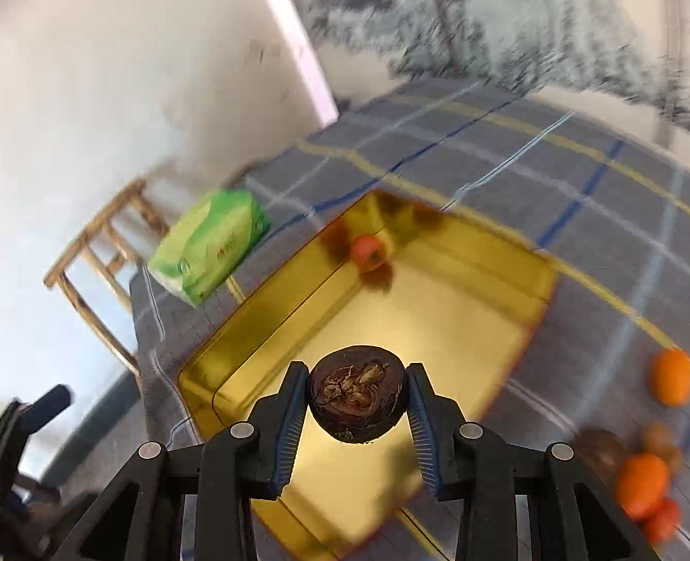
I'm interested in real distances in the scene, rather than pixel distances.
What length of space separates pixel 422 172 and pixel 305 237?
16.2 centimetres

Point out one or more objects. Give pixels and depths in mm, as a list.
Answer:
- gold-lined red tin (455, 320): 225 mm
- dark brown round fruit (356, 391): 97 mm

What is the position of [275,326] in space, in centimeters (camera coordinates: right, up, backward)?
(-6.0, -3.9, -26.7)

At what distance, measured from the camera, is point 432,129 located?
1.371 feet

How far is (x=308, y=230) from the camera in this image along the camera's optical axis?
0.32 m

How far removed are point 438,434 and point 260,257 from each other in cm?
25.9

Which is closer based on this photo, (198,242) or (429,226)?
(429,226)

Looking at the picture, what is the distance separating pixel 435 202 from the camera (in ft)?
1.02

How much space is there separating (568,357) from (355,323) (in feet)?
0.55

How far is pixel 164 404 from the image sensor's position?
0.25m

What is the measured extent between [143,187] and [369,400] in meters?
0.86

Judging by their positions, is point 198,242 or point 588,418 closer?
point 588,418

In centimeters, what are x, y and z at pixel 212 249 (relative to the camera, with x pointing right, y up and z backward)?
(-14.0, 3.3, -31.1)

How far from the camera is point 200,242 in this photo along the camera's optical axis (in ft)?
1.01

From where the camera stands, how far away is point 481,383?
19.1 cm

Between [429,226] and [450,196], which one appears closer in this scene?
[429,226]

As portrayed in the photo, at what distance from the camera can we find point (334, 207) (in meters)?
0.35

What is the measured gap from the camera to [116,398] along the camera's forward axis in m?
0.99
